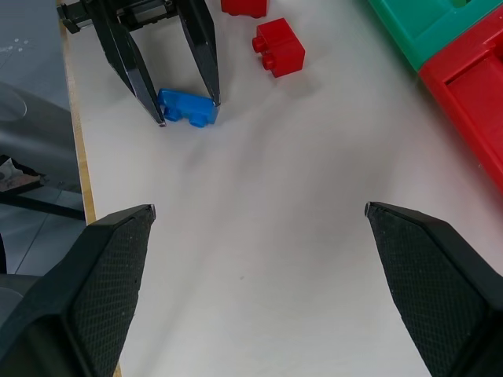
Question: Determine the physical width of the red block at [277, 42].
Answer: About 24 mm

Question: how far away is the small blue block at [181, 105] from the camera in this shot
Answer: About 177 mm

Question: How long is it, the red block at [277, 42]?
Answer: About 35 mm

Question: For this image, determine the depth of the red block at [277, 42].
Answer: About 189 mm

